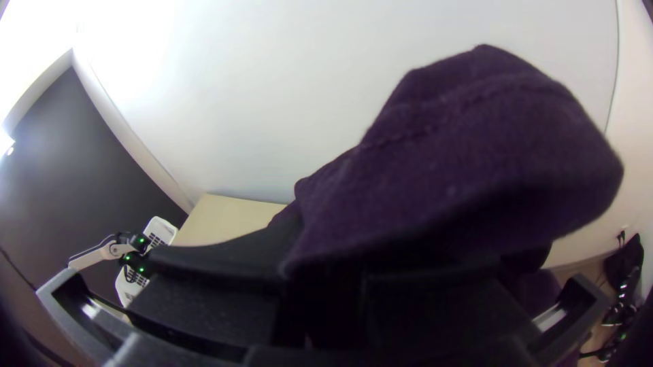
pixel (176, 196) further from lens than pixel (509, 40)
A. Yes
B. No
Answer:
A
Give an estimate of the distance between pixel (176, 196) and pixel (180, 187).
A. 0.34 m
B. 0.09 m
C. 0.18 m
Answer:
A
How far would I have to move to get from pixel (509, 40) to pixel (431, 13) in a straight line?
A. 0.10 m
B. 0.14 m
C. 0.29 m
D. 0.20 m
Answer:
B
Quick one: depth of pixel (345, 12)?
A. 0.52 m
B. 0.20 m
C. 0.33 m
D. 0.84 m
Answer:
C
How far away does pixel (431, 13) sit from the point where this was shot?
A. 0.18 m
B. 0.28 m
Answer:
B
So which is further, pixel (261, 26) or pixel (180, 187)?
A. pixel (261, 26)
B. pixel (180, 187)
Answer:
B
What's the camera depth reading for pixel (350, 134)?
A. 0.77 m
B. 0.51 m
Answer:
B
